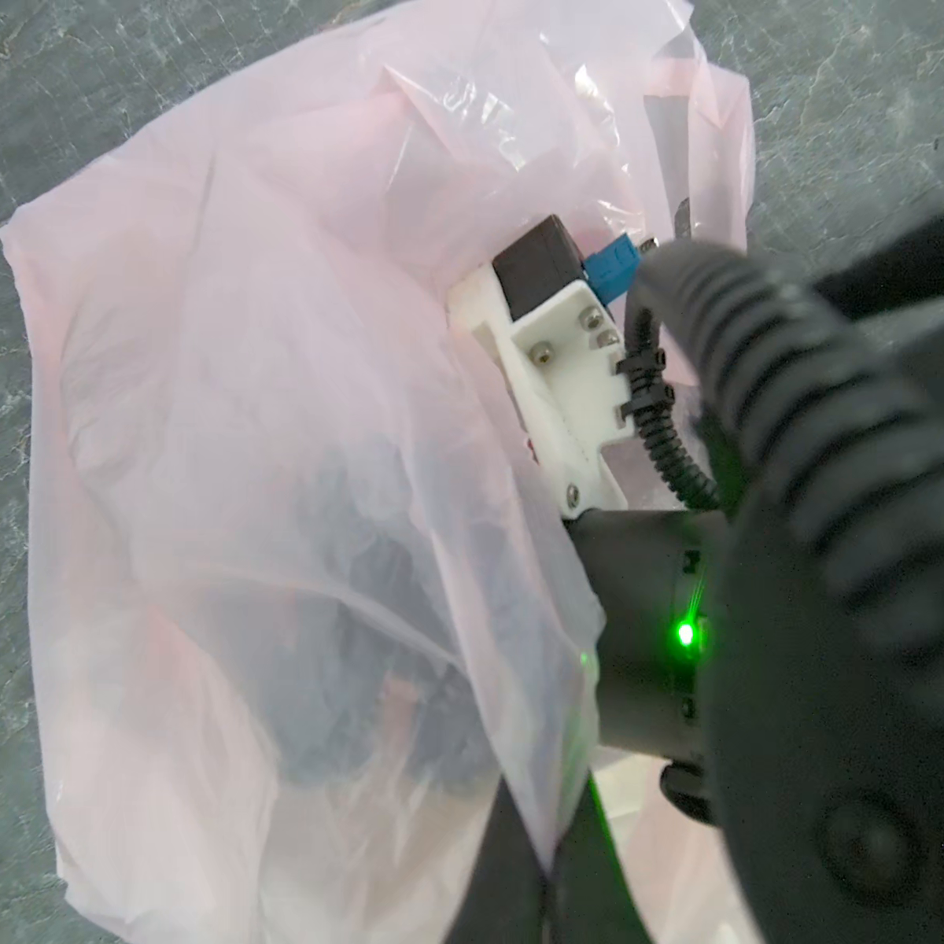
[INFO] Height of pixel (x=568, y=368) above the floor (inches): 4.8
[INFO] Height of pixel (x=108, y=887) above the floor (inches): 1.6
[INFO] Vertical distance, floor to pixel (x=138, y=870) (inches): 1.8
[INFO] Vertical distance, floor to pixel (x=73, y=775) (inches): 1.3
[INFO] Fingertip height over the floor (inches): 6.8
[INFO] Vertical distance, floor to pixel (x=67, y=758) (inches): 1.3
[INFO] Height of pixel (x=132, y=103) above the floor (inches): 0.0
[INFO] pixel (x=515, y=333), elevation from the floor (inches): 5.0
